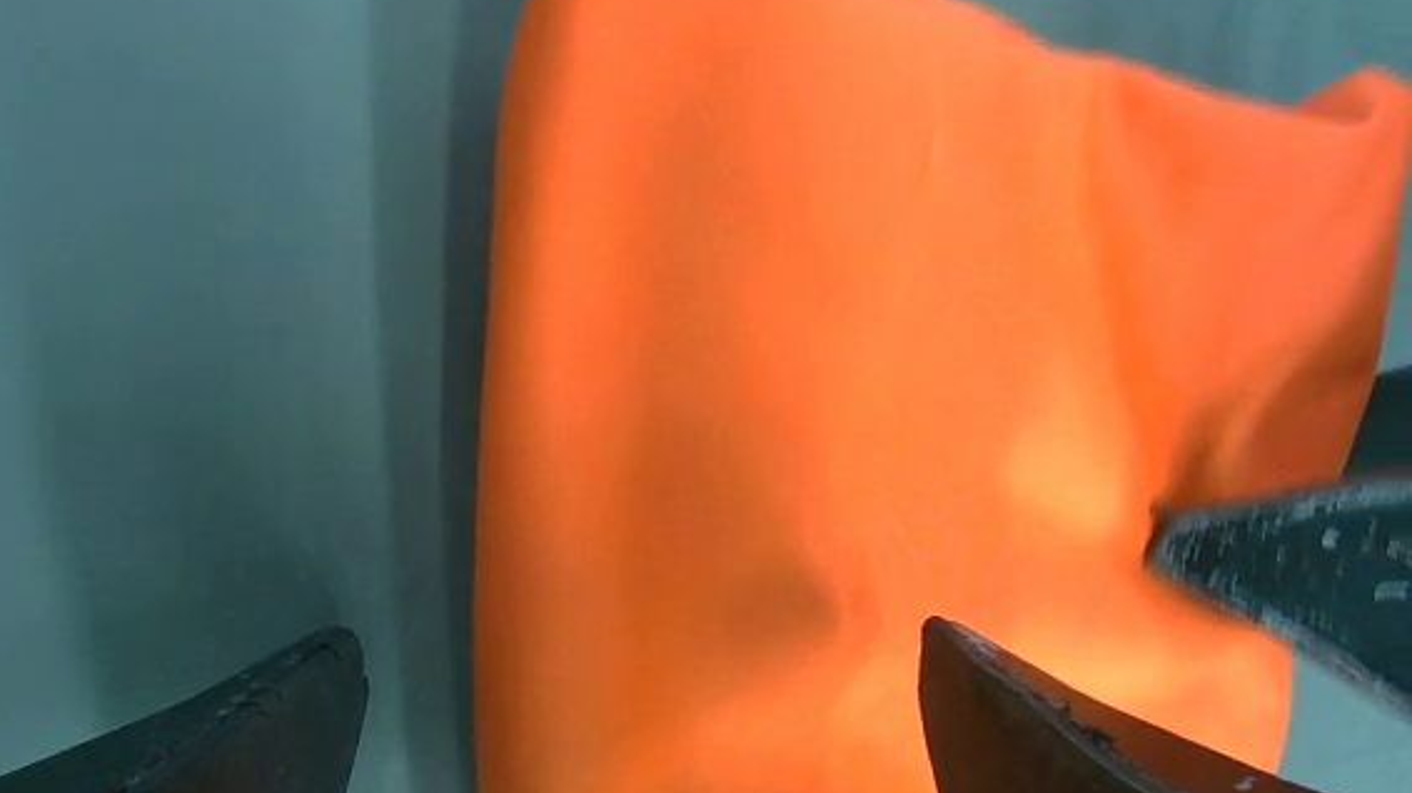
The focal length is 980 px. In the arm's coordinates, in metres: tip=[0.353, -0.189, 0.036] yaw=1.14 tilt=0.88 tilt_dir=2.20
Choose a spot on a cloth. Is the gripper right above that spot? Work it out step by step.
Cloth: at (889, 295)
Going straight down, the gripper lands at: (632, 648)
Gap right in the picture ≈ 0.042 m
Gap up in the picture ≈ 0.053 m
Picture right, in the arm's axes = (cos(yaw), sin(yaw)) = (cos(1.14), sin(1.14)) = (0.418, 0.909)
Picture up, in the arm's axes = (-sin(yaw), cos(yaw)) = (-0.909, 0.418)
Move = gap right × picture right + gap up × picture up = 0.042 × (0.418, 0.909) + 0.053 × (-0.909, 0.418) = (-0.031, 0.060) m
Target = tip + move = (0.353, -0.189) + (-0.031, 0.060) = (0.322, -0.129) m
Distance to move = √((-0.031)² + 0.060²) = 0.068 m
Lined up (within 0.02 m)? 0.068 ≥ 0.02, so no
